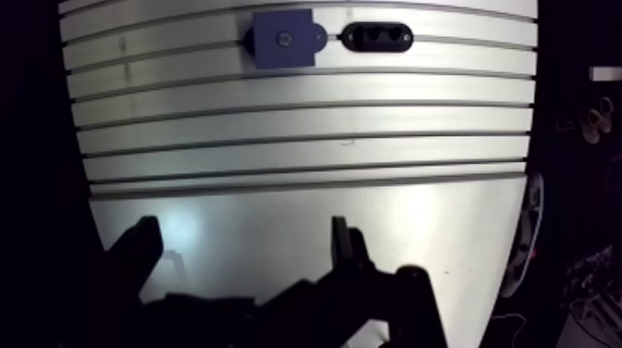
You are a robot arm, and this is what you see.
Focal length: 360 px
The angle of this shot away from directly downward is 19 deg.
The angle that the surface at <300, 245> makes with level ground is 0 deg.
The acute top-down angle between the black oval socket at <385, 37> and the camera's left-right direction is 4 deg.
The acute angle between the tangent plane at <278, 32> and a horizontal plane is 3 deg.
